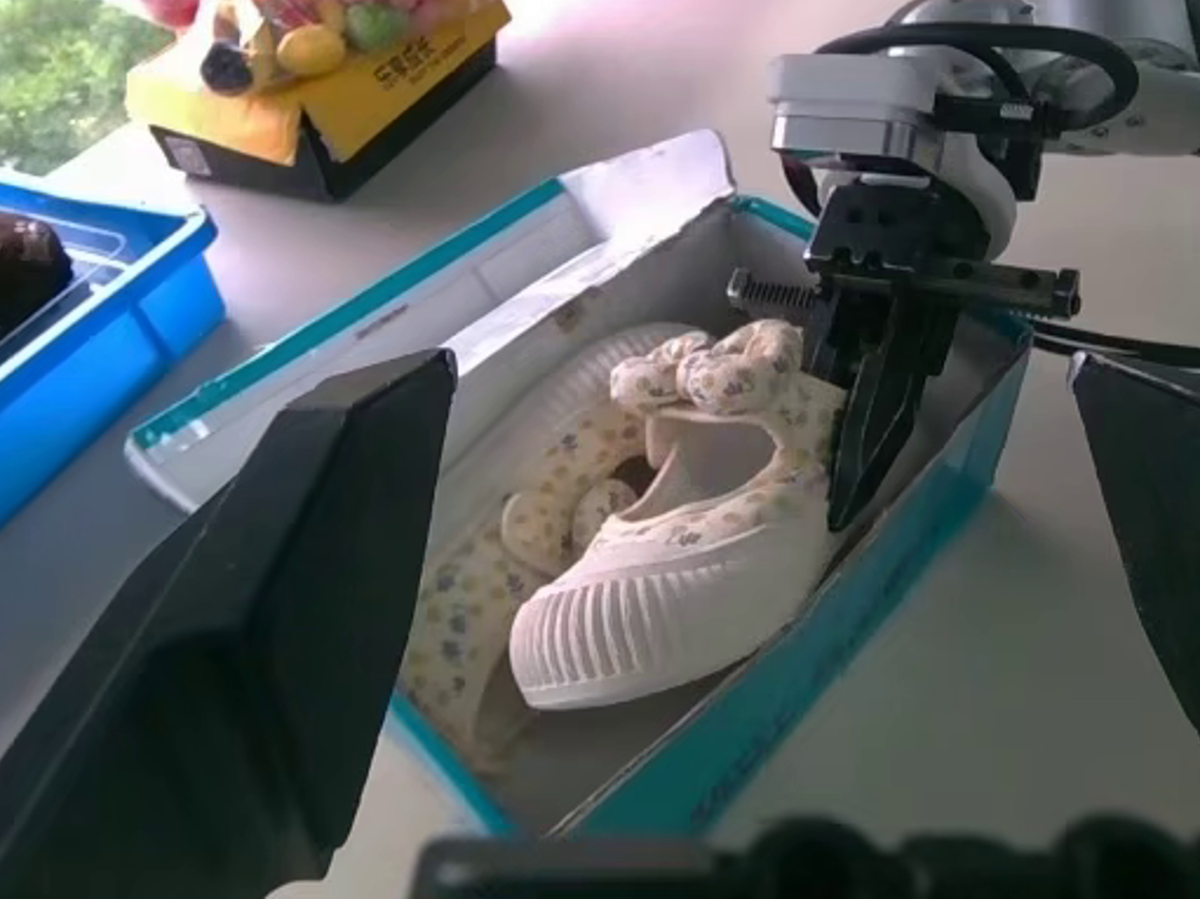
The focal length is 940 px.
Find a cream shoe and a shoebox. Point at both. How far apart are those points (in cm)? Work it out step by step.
Cream shoe: pixel (691, 550), depth ≈ 23.5 cm
Shoebox: pixel (879, 573), depth ≈ 26.9 cm
Difference across the image ≈ 5.6 cm
Depth difference = 26.9 - 23.5 = 3.4 cm
Straight-line distance = √(difference across the image² + depth difference²) = √(5.6² + 3.4²) = 6.6 cm
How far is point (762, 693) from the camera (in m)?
0.24
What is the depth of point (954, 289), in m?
0.26
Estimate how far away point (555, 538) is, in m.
0.28
